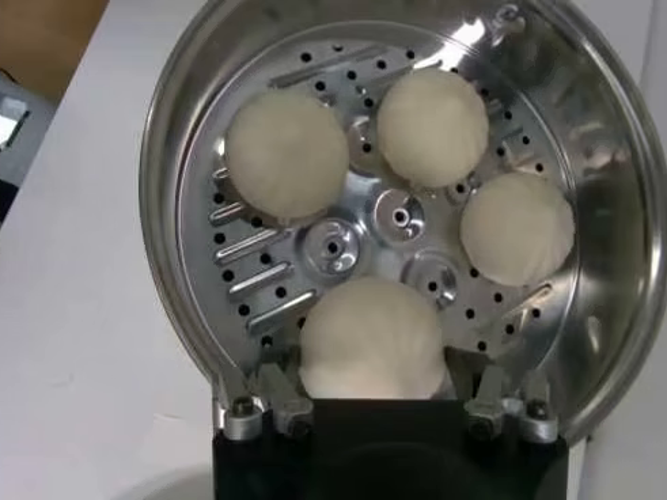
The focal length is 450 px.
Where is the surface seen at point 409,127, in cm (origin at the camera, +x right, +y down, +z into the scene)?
(4.8, -7.7, 28.1)

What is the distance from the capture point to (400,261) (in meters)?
0.296

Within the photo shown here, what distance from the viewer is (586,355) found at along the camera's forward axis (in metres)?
0.275

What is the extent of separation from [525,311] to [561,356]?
0.121ft

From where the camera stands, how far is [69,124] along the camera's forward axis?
1.390 ft

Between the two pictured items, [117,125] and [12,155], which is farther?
[12,155]

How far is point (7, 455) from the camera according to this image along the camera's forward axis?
0.367m

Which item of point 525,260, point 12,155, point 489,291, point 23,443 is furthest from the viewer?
point 12,155

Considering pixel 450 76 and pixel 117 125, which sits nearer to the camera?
pixel 450 76

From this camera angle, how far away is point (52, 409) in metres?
0.378

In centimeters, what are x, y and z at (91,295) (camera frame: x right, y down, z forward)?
(-21.0, 4.0, 40.0)

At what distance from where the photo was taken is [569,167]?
31.9cm

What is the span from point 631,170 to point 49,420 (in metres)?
0.471

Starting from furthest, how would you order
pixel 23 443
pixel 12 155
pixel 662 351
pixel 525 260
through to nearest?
pixel 12 155
pixel 662 351
pixel 23 443
pixel 525 260

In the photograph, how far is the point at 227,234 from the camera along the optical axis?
0.276m

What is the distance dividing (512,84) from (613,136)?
83 millimetres

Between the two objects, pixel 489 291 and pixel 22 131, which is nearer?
pixel 489 291

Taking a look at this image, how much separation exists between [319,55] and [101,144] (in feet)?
0.783

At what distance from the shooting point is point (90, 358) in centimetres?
39.0

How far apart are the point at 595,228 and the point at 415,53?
177 millimetres

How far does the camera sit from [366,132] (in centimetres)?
30.6

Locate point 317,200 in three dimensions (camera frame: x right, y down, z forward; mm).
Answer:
(-10, -30, 279)

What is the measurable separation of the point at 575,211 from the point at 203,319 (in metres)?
0.263
